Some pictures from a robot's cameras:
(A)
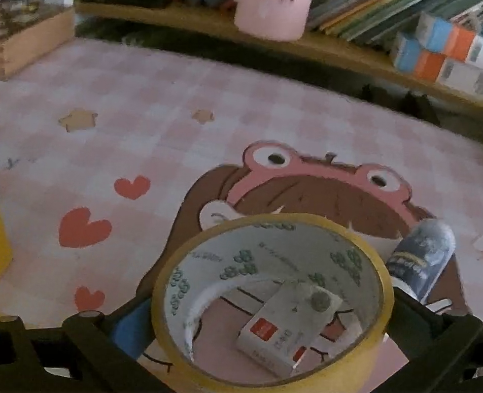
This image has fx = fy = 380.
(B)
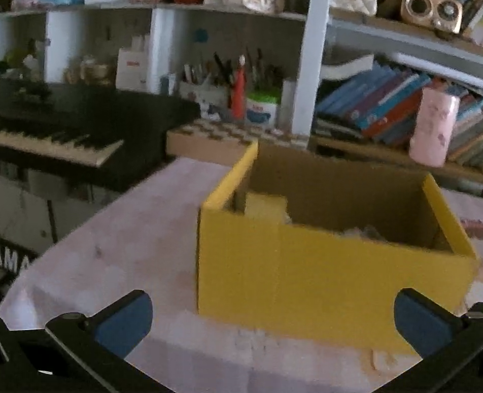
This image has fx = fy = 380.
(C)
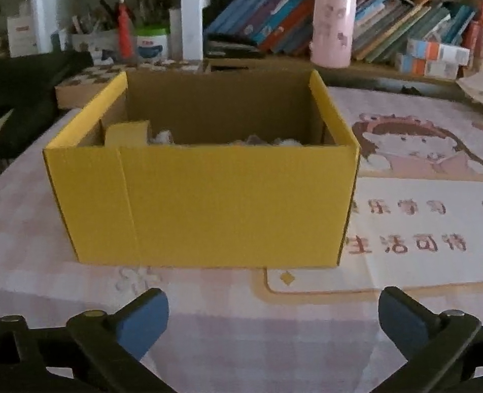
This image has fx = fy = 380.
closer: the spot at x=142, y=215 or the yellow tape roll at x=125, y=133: the spot at x=142, y=215
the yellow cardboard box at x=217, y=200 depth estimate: 285 millimeters
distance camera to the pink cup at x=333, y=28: 704 millimeters
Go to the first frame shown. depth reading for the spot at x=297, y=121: 354 millimeters
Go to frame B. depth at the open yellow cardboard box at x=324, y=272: 301 millimeters
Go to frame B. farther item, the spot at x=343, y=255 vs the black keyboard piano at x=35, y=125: the black keyboard piano at x=35, y=125
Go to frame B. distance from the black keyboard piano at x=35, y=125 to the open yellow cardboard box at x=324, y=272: 785 millimeters
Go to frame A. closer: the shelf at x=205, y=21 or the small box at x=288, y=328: the small box
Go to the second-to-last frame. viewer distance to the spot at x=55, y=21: 987 millimeters
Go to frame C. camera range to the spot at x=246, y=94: 449 millimeters
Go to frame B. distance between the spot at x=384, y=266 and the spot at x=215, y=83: 821 millimeters
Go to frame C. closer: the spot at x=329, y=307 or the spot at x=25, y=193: the spot at x=329, y=307
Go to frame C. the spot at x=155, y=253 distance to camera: 317 millimeters
